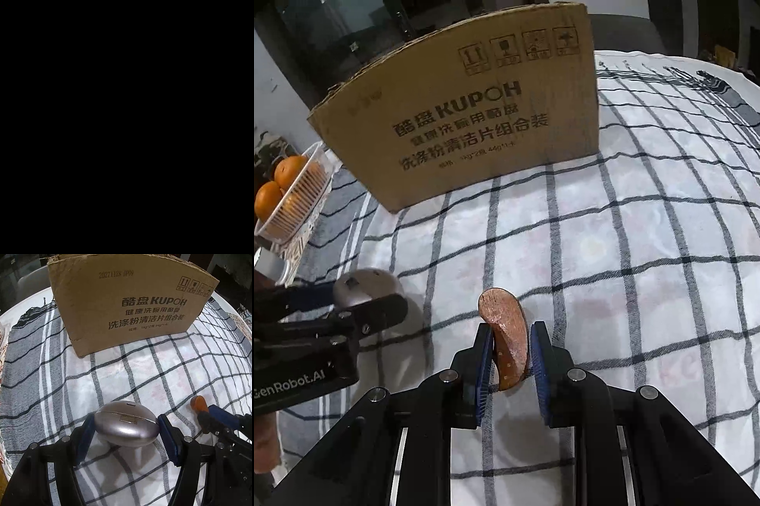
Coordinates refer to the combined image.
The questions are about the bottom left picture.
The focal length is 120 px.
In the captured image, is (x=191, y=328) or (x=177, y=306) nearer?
(x=177, y=306)

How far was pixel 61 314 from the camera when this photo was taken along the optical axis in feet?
0.317

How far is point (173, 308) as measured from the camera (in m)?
0.145

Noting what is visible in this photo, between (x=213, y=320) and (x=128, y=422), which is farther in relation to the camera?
(x=213, y=320)

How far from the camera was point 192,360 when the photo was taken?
20.3cm

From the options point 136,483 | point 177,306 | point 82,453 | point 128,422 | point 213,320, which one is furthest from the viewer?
point 213,320

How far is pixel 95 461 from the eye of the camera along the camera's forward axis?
0.127 metres

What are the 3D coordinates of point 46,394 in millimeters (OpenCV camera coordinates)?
(-123, 21, 154)

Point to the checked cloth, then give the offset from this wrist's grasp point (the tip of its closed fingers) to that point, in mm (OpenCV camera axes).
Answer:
[167,370], offset (67, -57, 59)

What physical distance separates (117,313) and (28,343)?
0.688 feet

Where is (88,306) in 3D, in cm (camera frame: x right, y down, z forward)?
(-3.8, -7.6, 10.1)

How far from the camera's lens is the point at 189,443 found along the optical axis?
0.066 m

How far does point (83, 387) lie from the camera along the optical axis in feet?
0.534

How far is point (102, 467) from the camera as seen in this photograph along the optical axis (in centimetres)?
12.4

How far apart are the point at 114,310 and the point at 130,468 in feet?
0.655

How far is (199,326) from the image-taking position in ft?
0.826

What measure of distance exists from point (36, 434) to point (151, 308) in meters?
0.243

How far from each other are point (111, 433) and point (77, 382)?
0.101 meters
